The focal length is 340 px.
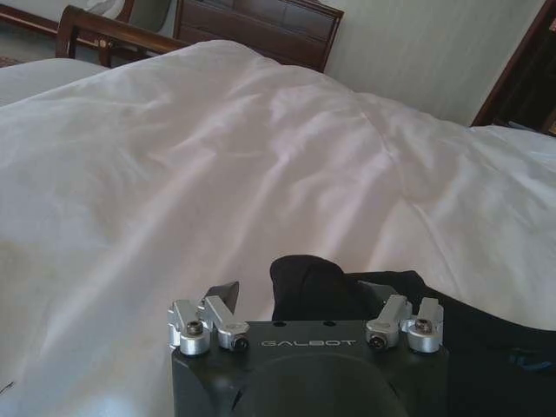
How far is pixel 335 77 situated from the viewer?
3.102 m

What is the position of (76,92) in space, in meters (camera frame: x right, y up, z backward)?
(-0.242, 0.144, -0.405)

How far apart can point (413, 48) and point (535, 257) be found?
3059mm

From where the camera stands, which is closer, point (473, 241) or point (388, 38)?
point (473, 241)

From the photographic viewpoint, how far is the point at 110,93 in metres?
0.436

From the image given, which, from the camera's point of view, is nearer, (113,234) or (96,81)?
(113,234)

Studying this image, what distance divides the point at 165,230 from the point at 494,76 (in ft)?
12.002

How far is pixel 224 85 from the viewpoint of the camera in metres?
0.696

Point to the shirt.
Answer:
[317, 287]

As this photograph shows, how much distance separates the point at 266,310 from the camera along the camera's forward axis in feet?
0.769

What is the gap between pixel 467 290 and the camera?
317 millimetres

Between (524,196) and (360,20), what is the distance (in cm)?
274.4

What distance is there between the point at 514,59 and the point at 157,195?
140.82 inches

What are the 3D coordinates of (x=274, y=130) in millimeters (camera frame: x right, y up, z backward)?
(-9, 131, -545)

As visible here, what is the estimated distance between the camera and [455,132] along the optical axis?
1.047m

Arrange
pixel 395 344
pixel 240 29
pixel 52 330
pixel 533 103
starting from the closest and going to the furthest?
pixel 395 344, pixel 52 330, pixel 240 29, pixel 533 103

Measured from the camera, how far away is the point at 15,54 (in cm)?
229.6

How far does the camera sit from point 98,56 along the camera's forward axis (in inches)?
94.65
